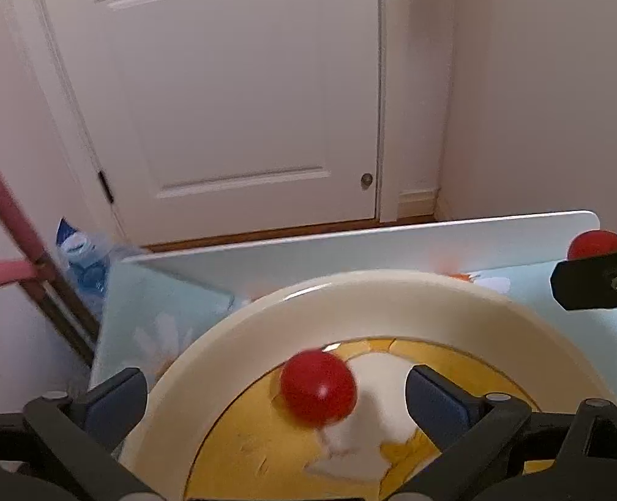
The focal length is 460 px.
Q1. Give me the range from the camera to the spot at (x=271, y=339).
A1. around 7.9 inches

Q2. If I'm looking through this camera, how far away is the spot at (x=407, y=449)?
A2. around 7.0 inches

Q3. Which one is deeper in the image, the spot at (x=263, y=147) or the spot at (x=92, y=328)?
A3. the spot at (x=263, y=147)

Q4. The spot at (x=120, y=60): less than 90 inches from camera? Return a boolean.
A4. true

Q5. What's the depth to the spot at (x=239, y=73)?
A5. around 40.4 inches

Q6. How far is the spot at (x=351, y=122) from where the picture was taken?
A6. around 45.8 inches

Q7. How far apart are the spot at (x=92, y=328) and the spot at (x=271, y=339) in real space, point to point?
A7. around 11.5 inches

